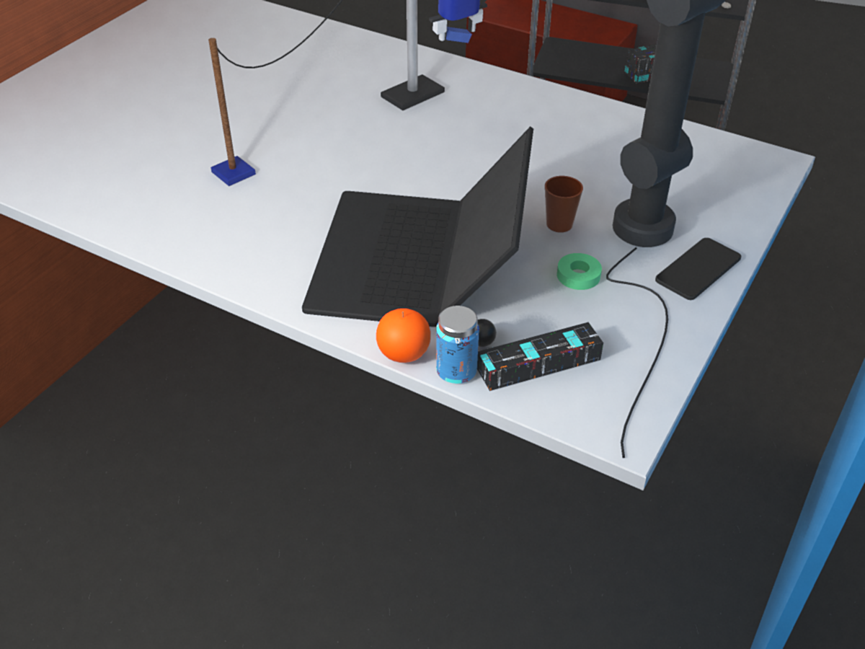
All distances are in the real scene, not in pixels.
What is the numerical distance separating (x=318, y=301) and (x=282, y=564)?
0.824m

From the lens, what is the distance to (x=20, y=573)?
2135 millimetres

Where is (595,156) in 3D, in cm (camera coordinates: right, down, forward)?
(31.2, -32.0, 188.9)

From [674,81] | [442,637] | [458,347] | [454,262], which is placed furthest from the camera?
[442,637]

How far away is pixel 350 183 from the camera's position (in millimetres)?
1822

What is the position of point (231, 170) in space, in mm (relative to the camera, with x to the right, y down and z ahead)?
(-370, -284, 1824)

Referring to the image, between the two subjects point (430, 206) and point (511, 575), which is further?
point (511, 575)

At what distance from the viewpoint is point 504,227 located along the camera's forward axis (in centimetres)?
148.9

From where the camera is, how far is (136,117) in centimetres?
198.5

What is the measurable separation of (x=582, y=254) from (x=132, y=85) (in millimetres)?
1052

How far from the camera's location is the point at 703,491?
2304 millimetres

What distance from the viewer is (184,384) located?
2.544m

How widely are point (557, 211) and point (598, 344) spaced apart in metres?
0.313

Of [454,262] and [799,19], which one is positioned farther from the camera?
[799,19]

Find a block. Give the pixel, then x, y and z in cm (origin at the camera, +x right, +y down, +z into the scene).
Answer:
(458, 34), at (4.9, -55.2, 188.6)

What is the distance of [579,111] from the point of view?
200.9cm

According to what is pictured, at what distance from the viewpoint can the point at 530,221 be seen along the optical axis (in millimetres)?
1740

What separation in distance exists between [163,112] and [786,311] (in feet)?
5.757

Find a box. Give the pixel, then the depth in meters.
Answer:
(539, 355), 1.444 meters
